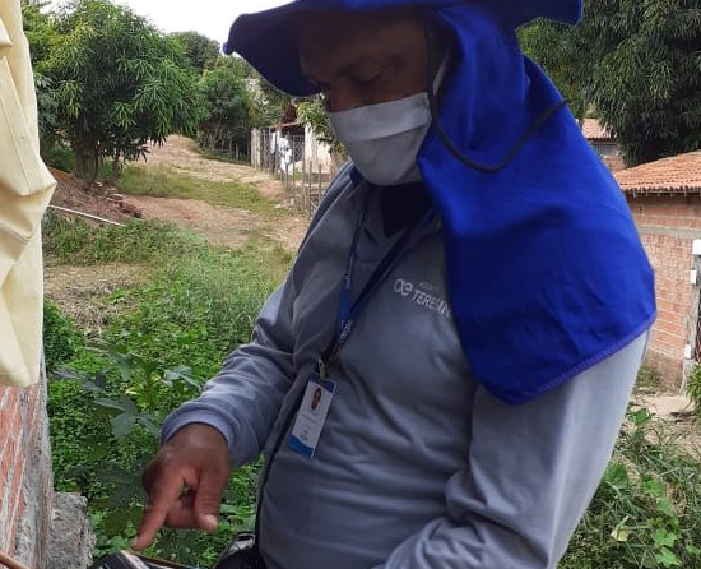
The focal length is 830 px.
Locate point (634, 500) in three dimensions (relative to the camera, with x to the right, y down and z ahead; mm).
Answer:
(1520, 1161, 4520)

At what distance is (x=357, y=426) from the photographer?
1174mm

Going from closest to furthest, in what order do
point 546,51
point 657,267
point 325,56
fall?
point 325,56 → point 657,267 → point 546,51

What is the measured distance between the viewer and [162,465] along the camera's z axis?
1.32m

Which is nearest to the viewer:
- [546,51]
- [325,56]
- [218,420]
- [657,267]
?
[325,56]

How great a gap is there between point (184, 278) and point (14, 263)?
869 centimetres

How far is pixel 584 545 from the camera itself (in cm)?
431

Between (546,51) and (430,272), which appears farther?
(546,51)

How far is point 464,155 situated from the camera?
3.47 feet

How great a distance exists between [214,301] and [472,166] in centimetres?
766

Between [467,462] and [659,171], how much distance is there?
38.4 ft

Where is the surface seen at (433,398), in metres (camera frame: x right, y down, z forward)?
(0.11, 0.15, 1.10)

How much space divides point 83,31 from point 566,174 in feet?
53.3

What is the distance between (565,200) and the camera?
3.24ft

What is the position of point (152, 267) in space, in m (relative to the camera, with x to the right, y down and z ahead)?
(-2.82, -0.24, 11.74)

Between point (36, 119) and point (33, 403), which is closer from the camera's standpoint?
point (36, 119)

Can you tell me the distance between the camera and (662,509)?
446cm

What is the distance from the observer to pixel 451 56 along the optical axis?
3.61ft

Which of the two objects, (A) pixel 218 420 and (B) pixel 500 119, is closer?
(B) pixel 500 119

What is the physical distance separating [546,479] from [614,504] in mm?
3796

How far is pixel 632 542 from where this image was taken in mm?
4286

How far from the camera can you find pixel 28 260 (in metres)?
1.49

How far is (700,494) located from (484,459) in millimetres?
4341
